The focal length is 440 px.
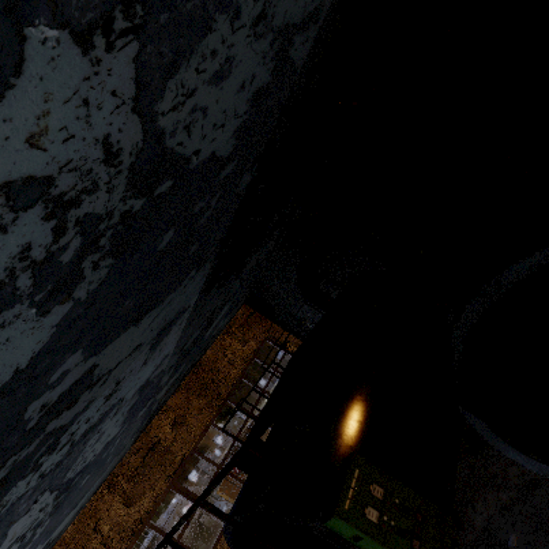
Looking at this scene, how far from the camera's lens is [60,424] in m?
6.48

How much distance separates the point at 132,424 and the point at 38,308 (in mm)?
10033

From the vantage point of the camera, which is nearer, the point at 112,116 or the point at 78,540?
the point at 112,116

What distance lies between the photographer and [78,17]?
7.67ft

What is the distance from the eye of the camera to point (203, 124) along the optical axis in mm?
4508

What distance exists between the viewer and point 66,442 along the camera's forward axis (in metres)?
7.35

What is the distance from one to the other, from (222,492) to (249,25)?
99.3 feet

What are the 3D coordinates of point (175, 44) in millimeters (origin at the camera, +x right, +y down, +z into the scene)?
(-691, -1649, 3218)

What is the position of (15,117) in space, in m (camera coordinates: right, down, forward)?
(-1.31, -0.80, 2.39)

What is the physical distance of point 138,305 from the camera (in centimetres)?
632

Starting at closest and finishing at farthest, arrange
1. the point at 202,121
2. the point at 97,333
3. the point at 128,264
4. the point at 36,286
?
the point at 36,286 < the point at 202,121 < the point at 128,264 < the point at 97,333

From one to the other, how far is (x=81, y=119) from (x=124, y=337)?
14.4 feet

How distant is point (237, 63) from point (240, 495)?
28.0 ft

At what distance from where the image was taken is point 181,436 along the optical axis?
1687 centimetres

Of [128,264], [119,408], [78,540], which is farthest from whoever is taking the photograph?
[78,540]

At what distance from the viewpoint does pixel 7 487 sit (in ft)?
19.9

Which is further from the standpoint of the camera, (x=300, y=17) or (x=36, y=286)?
(x=300, y=17)

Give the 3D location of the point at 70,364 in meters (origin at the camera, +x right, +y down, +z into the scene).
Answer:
(-2.33, 1.04, 5.34)

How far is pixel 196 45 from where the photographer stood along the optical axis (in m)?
3.48

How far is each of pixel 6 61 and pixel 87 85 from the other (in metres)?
0.59

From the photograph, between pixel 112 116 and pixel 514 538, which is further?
pixel 514 538

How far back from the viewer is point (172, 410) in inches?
685

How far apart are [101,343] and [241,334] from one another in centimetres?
1537
